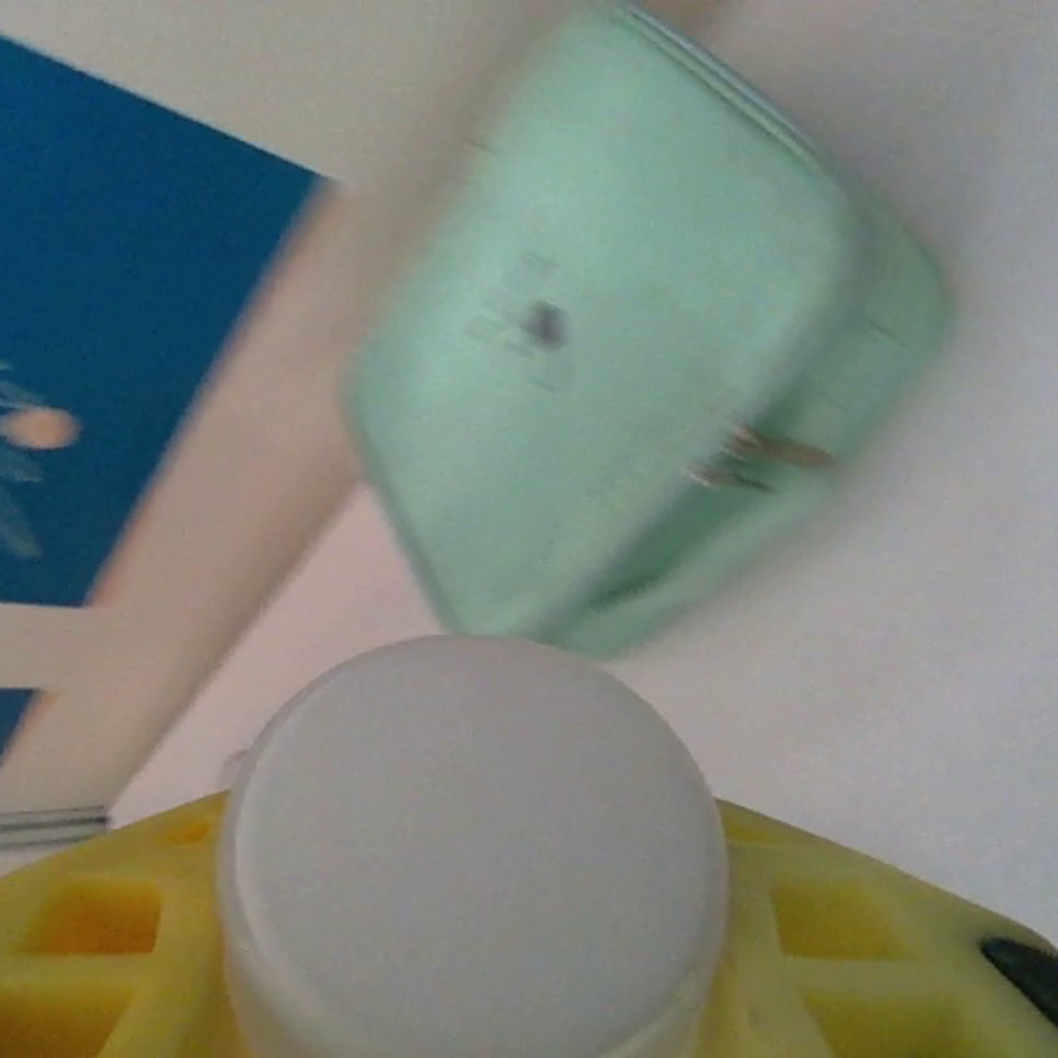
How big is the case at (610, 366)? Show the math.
Physical span ~ 25.1 cm
Opposite edges: (430, 599), (794, 131)
Span in the image = sqrt((794 - 430)**2 + (599 - 131)**2) = 593 px
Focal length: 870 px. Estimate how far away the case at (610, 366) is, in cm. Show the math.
Depth = focal length * physical span / span in the image = 870 * 25.1 / 593 = 36.8 cm
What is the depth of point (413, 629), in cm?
57.9
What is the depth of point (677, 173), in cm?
34.2
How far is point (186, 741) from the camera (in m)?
0.825
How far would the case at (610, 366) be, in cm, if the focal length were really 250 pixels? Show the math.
Depth = focal length * physical span / span in the image = 250 * 25.1 / 593 = 10.6 cm
